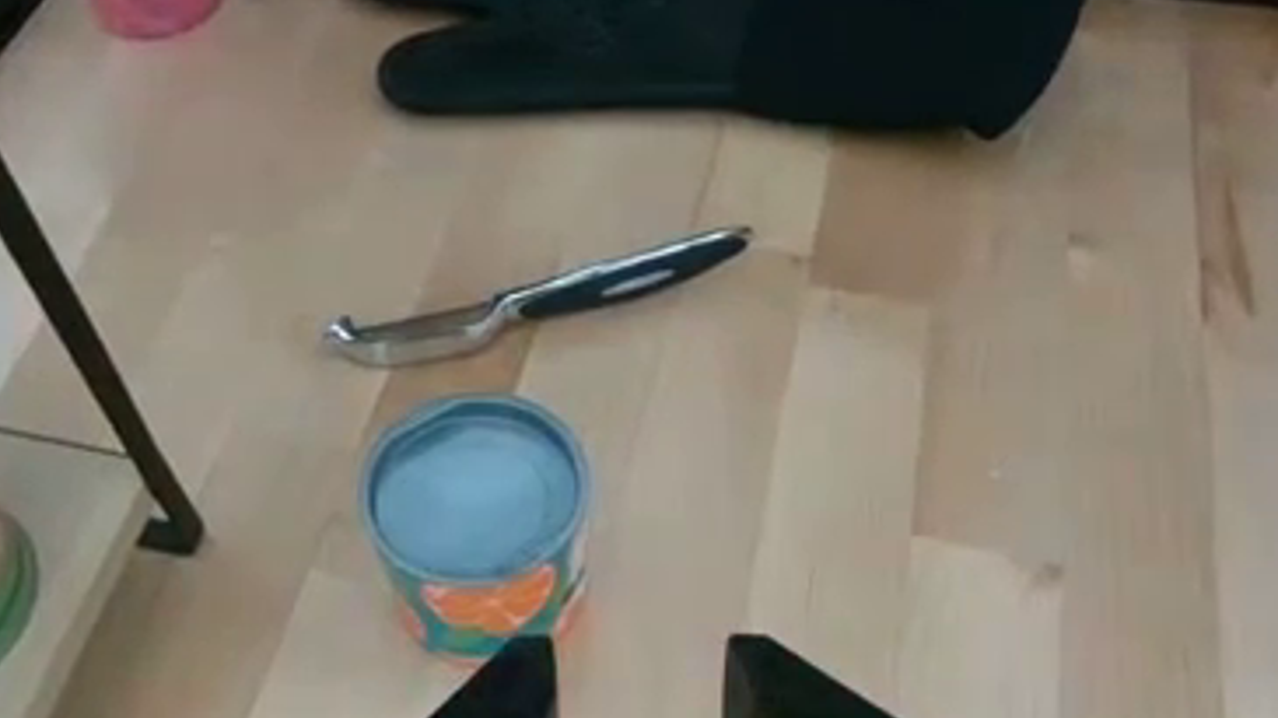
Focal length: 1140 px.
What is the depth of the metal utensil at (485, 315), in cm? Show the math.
Actual span: about 14.6 cm
Endpoints: (337, 350), (723, 261)
Apparent span = sqrt((723 - 337)^2 + (350 - 261)^2) = 396 px
Distance from the camera = focal length * actual span / apparent span = 1140 * 14.6 / 396 = 42.0 cm
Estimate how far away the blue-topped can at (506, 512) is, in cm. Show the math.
Actual span: about 6.0 cm
Endpoints: (384, 557), (585, 484)
Apparent span = sqrt((585 - 384)^2 + (557 - 484)^2) = 214 px
Distance from the camera = focal length * actual span / apparent span = 1140 * 6.0 / 214 = 32.0 cm
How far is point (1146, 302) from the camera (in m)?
0.414
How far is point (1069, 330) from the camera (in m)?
0.409
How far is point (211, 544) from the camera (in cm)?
37.9
